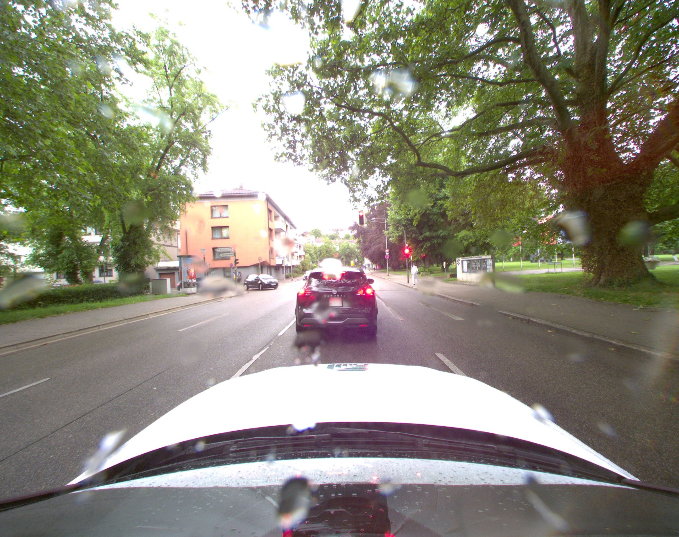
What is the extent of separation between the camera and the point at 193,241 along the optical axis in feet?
110

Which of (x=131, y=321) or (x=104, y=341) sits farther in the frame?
(x=131, y=321)

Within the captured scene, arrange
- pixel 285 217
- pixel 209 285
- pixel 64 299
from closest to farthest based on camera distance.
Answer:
pixel 64 299 → pixel 209 285 → pixel 285 217

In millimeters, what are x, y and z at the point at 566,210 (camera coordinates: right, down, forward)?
(8014, -2007, 9146)

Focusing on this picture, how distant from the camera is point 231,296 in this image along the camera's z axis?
1727cm

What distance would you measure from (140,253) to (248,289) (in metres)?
9.35

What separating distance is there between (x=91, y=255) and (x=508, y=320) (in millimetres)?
25411

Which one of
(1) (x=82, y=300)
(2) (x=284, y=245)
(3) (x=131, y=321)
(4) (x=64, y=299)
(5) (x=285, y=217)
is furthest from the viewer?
(5) (x=285, y=217)

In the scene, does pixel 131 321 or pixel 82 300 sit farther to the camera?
pixel 82 300

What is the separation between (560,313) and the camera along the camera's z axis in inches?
272

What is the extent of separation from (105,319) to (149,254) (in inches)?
379

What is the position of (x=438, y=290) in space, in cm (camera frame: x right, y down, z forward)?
(549, 137, 1487)

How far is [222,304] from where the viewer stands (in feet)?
44.2

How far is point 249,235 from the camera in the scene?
33.9 m

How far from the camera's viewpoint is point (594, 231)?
9309mm

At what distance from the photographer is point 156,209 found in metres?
15.0

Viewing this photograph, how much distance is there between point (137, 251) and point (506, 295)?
22.3m

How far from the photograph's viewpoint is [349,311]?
5219 mm

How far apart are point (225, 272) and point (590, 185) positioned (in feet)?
117

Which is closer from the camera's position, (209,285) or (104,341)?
(104,341)

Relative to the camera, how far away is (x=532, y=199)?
65.5 feet

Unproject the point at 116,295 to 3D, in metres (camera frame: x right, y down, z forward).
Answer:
(-14.40, 1.77, 16.10)

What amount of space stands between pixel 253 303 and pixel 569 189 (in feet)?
44.8
